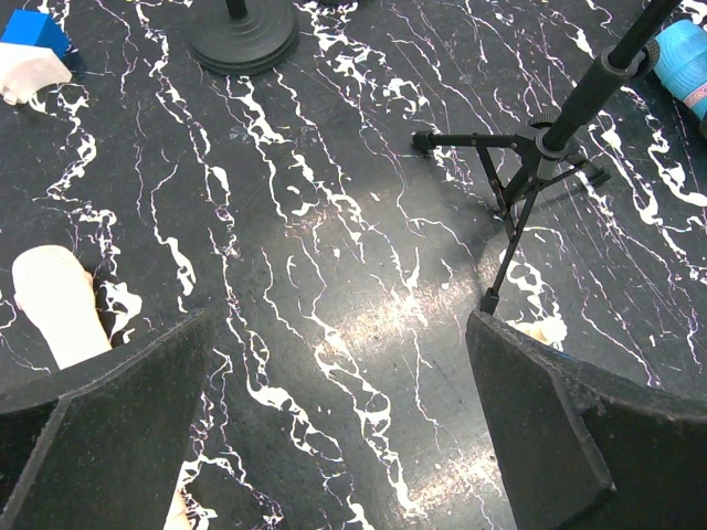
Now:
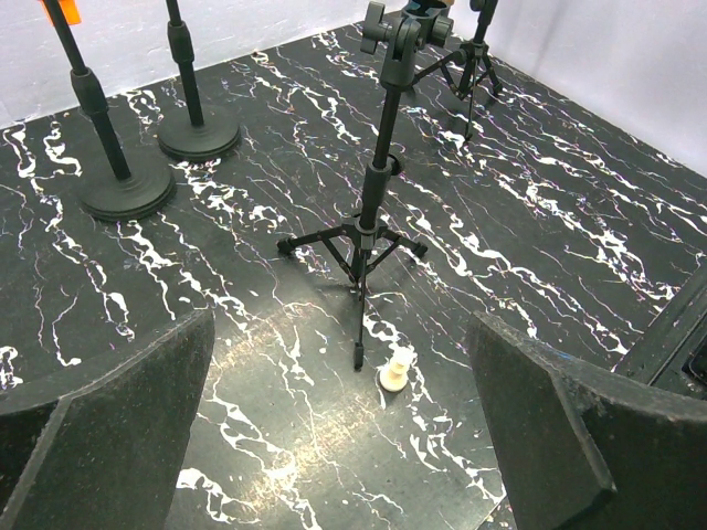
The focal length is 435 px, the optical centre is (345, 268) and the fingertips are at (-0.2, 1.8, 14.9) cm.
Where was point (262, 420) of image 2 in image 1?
[362, 353]
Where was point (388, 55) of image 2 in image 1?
out of view
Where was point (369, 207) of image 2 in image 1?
[569, 121]
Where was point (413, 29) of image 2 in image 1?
out of view
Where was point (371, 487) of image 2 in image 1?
[470, 458]
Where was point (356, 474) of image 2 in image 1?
[456, 439]
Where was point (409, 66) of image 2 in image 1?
out of view
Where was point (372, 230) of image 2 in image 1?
[559, 153]
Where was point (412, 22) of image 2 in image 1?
out of view
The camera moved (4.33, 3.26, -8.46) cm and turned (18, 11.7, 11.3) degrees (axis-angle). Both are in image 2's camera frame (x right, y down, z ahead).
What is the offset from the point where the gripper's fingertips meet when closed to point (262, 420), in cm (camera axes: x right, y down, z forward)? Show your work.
In image 1: (362, 353)
Lens distortion: small
With the camera's turn undone = (362, 353) rotated by (-18, -11.7, -11.3) degrees = (302, 514)
Shift in y = 514 - 420 = 94 px
Pixels from centre = 514 - 268 = 246 px
Depth = (focal length · move down - pixels from centre · move ahead) / shift = (435 · 3.26 - 246 · (-8.46)) / 94 = (1418.1 - (-2081.16)) / 94 = 3499.26 / 94 = 37.2 cm
Right of the camera = (x - centre x) · depth / focal length = (262 - 345) · 37.2 / 435 = -7.1 cm
Down from the camera = (y - centre y) · depth / focal length = (420 - 268) · 37.2 / 435 = 13.0 cm
Offset = (right, down, depth) - fingertips = (-7.1, 13.0, 37.2) - (-0.2, 1.8, 14.9) = (-6.9, 11.2, 22.3) cm
Between the fingers? no
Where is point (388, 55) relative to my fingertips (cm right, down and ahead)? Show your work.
In image 1: out of view, so can't triangulate
Estimated depth ≈ 26.9 cm
Right of the camera = (x - centre x) · depth / focal length = (388 - 345) · 26.9 / 435 = 2.7 cm
Down from the camera = (y - centre y) · depth / focal length = (55 - 268) · 26.9 / 435 = -13.2 cm
Offset = (right, down, depth) - fingertips = (2.7, -13.2, 26.9) - (-0.2, 1.8, 14.9) = (2.9, -15.0, 12.0) cm
Between the fingers? no
